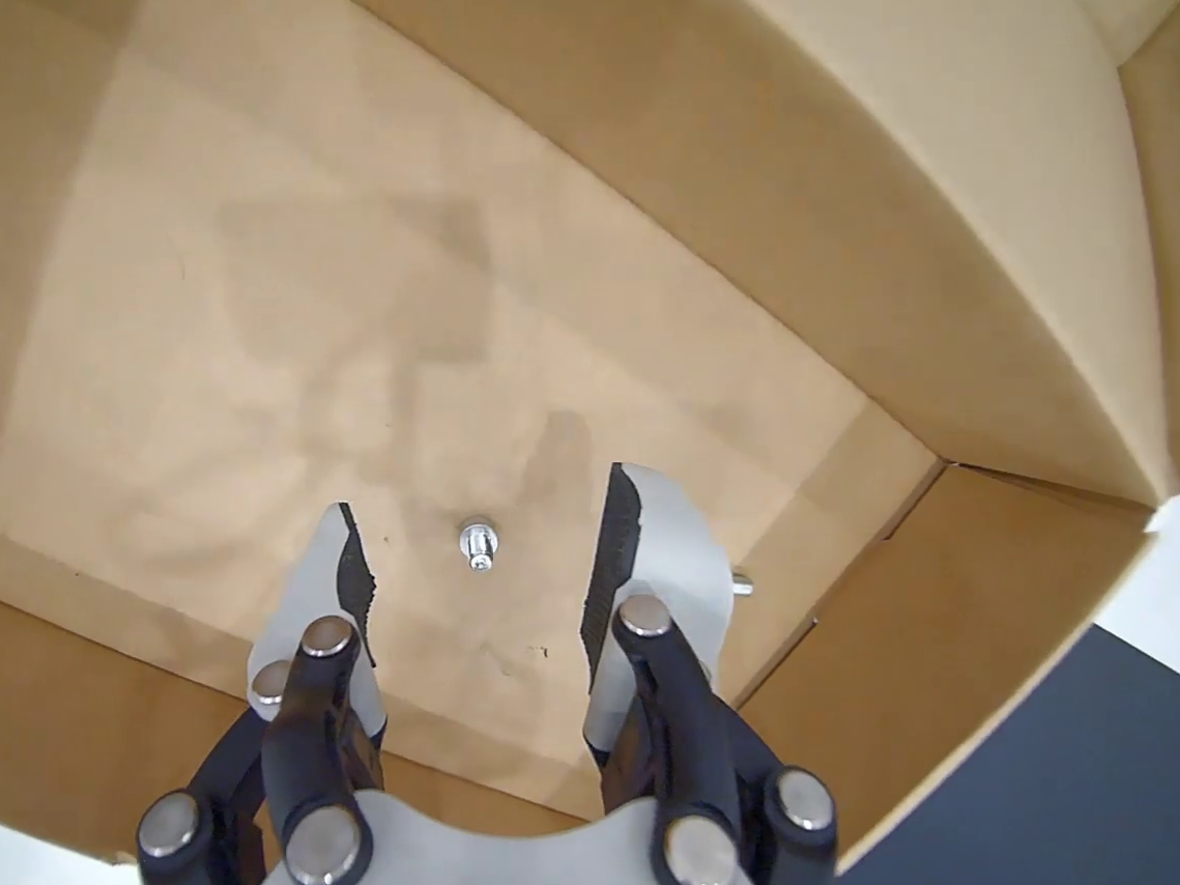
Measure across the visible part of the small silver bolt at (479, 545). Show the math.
Actual size: about 1.7 cm
Opposite edges: (479, 519), (479, 572)
Size in pixels = 572 - 519 = 53 px
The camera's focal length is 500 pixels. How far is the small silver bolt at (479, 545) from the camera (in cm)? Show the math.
Distance from the camera = focal length * actual size / size in pixels = 500 * 1.7 / 53 = 16.0 cm
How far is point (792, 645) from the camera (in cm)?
18.8
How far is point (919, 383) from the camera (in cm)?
13.0
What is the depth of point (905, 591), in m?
0.158
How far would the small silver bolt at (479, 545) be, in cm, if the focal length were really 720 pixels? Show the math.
Distance from the camera = focal length * actual size / size in pixels = 720 * 1.7 / 53 = 23.1 cm
